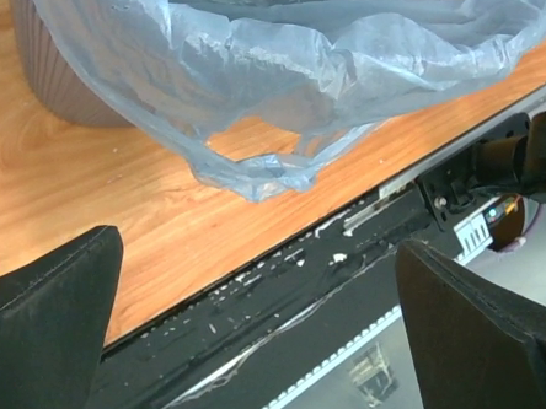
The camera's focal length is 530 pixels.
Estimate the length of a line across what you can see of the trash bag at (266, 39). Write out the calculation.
Physical span ≈ 19.8 cm
Edges: (54, 39), (542, 39)
Span in the image = 542 − 54 = 488 px
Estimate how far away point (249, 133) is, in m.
0.494
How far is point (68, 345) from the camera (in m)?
0.110
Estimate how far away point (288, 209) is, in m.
0.508
